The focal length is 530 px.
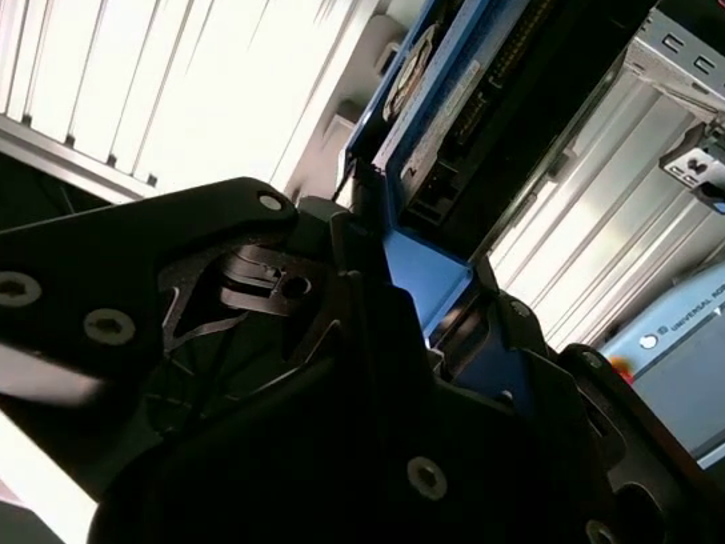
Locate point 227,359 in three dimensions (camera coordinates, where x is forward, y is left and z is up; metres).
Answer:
(1.407, 0.357, -0.231)

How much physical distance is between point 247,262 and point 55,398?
46mm

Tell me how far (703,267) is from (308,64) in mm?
417

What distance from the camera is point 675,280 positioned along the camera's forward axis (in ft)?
1.708

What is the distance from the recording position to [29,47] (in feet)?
1.457

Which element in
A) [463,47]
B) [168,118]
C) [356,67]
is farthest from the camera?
[168,118]

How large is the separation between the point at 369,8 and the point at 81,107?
0.268 meters

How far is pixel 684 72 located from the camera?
0.270 metres

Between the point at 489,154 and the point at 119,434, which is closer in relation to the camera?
the point at 119,434

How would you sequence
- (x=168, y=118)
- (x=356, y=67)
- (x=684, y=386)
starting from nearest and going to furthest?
(x=356, y=67)
(x=168, y=118)
(x=684, y=386)

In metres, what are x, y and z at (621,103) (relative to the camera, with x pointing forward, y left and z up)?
(0.444, -0.224, 0.145)

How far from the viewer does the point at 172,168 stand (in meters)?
0.493

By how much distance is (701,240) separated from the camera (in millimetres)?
503

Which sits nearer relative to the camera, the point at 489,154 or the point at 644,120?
the point at 489,154

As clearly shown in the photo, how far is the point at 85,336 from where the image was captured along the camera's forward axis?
6.5 cm

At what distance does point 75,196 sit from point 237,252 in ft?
4.867

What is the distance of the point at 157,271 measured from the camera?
8.1 cm

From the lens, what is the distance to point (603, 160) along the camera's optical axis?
470 millimetres

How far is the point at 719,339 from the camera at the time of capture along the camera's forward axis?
0.522 m

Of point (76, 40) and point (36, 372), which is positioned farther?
point (76, 40)

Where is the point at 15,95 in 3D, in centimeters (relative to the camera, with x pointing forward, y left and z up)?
(46.5, 30.6, 15.6)

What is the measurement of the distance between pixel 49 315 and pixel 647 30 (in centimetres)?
29.6

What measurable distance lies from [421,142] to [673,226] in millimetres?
460
